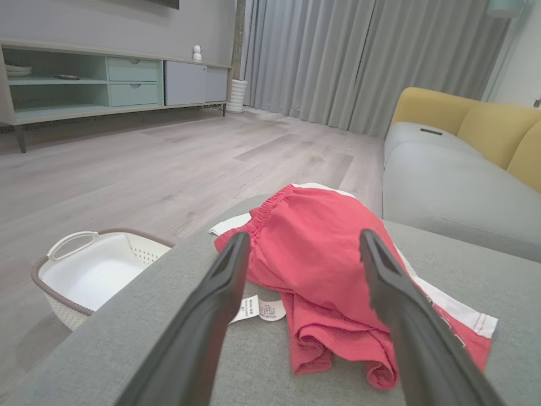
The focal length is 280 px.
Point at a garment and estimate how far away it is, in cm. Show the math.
Location: (304, 227)
Endpoints: (274, 195), (393, 386)
Span in pixels = sqrt((393 - 274)^2 + (386 - 195)^2) = 225 px
Actual span: about 23.5 cm
Distance from the camera = focal length * actual span / span in pixels = 280 * 23.5 / 225 = 29.2 cm
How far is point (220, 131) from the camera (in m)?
2.436
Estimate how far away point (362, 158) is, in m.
2.496
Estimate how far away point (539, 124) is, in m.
1.364
